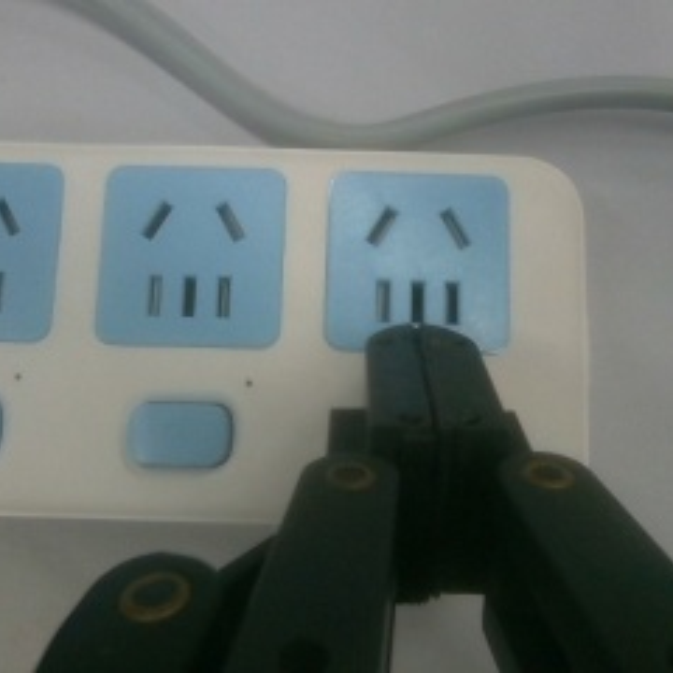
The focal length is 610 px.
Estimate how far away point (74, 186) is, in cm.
11.6
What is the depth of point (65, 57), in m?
0.151
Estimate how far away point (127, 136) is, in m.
0.149
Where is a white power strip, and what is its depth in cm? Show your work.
Pixel: (40, 382)
Edges: (172, 516), (181, 149)
Size in the image = √((181 − 172)² + (516 − 149)²) = 367 px
True size ≈ 6.9 cm
Depth = focal length × true size ÷ size in the image = 610 × 6.9 ÷ 367 = 11.5 cm
